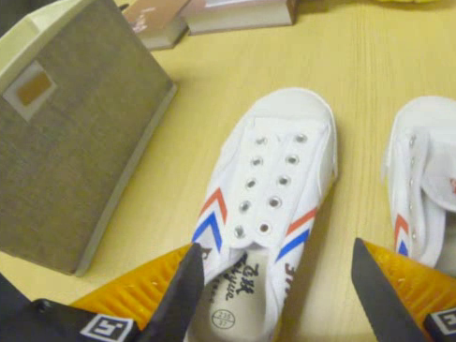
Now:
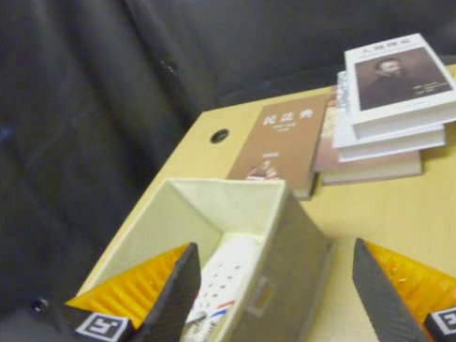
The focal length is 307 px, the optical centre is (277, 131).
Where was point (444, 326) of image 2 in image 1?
on the gripper
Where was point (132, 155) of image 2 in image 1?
hidden
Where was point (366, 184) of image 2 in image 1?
[229, 34]
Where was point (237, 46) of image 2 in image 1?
out of view
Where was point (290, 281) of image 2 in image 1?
[92, 94]
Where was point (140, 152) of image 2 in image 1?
hidden
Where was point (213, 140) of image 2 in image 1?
hidden
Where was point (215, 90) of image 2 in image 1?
out of view
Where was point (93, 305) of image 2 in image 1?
on the gripper
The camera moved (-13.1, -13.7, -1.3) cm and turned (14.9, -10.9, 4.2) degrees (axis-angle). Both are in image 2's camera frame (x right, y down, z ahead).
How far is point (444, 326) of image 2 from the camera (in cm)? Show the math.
Match in image 1: it moves with the camera, so can't triangulate
Depth by eye: about 6.0 cm
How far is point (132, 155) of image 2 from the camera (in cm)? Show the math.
Match in image 1: hidden, so can't triangulate
Depth by eye: about 90.4 cm
